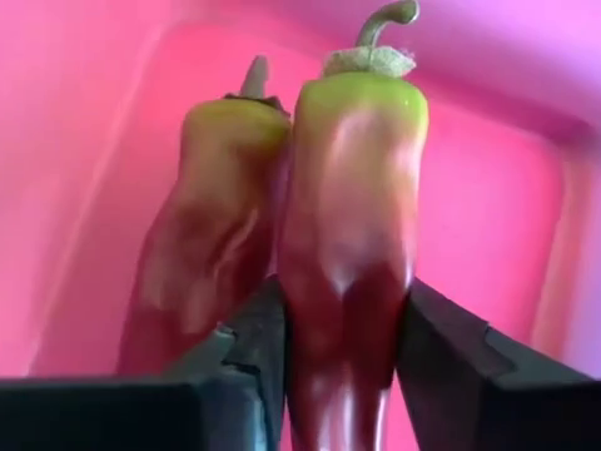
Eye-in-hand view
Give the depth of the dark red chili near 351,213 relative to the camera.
8.4 cm from the camera.
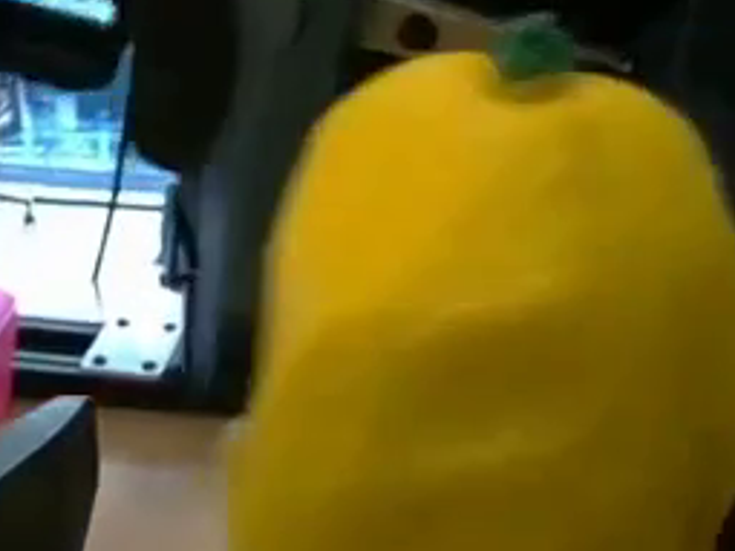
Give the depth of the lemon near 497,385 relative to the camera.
7.2 cm from the camera.
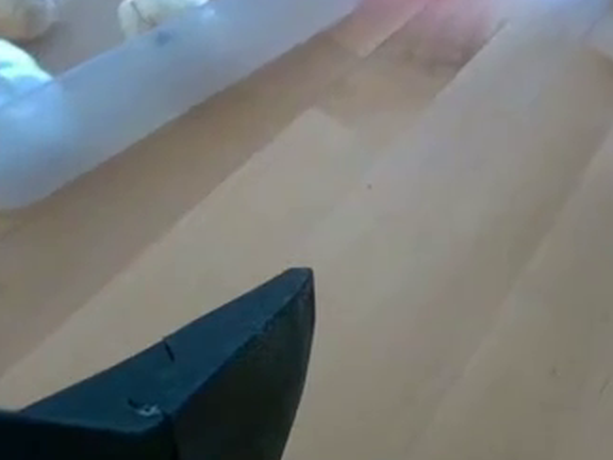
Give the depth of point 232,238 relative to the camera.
28.6 cm from the camera.
